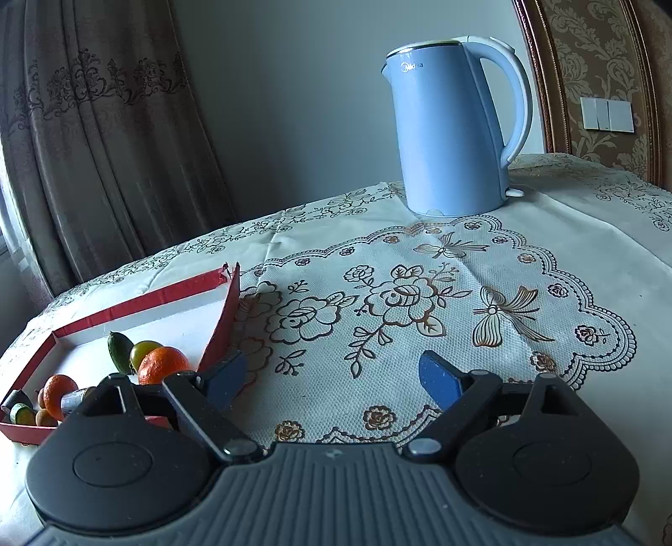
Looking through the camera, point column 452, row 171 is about 0.35 m away.
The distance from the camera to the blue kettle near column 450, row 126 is 0.32 m.
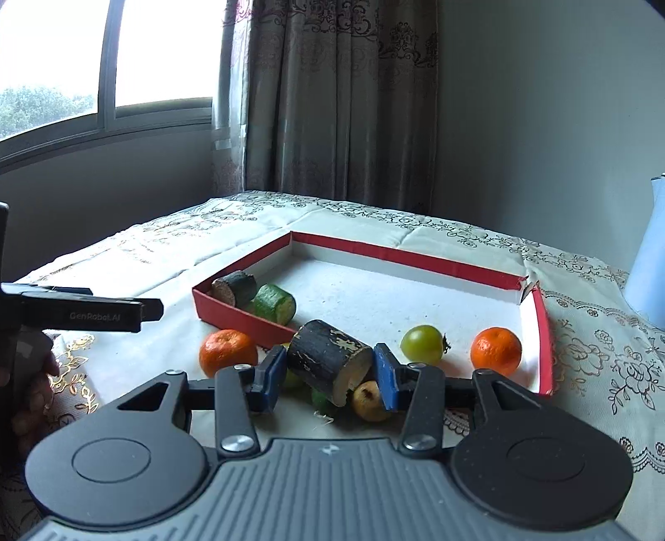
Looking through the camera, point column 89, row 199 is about 0.72 m away.
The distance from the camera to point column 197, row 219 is 0.58 m.
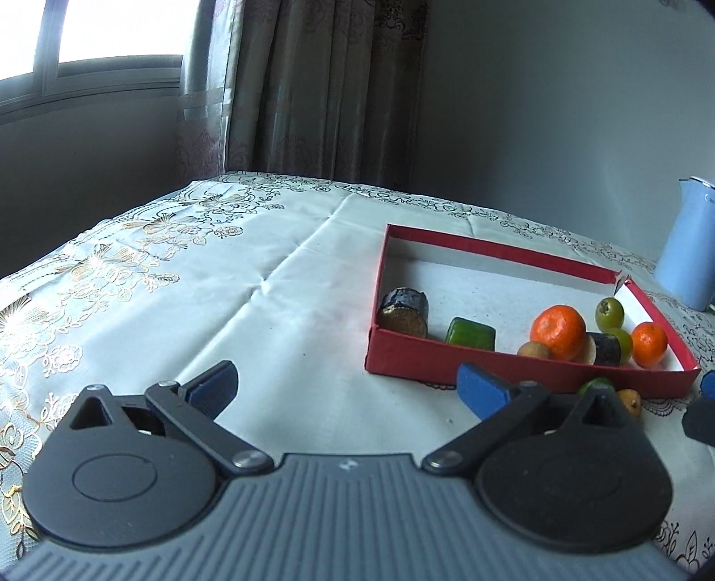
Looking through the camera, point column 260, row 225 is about 0.39 m away.
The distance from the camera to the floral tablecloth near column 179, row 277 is 0.27 m.
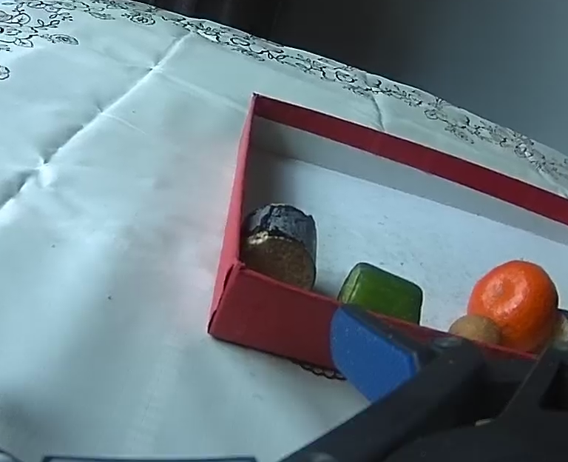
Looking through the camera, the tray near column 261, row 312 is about 0.19 m away.
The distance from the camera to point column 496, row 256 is 0.34 m.
